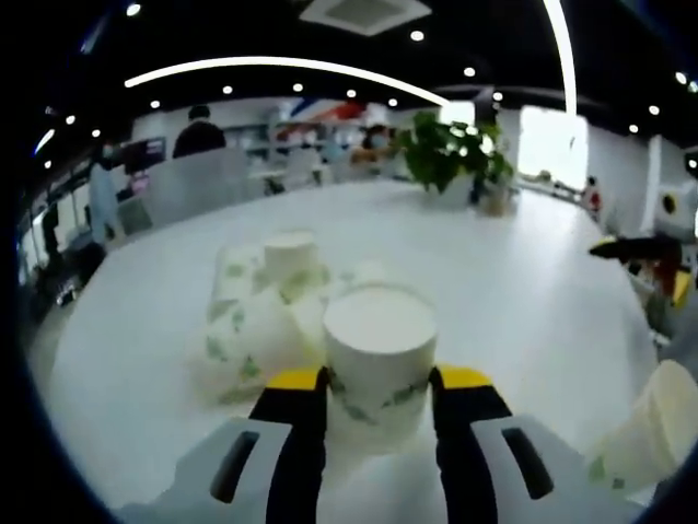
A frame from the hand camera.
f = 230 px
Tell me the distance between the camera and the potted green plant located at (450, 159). 564 millimetres
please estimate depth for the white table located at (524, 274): 282 millimetres
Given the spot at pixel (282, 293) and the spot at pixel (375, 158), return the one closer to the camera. the spot at pixel (282, 293)
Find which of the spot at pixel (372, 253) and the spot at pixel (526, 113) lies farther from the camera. the spot at pixel (526, 113)
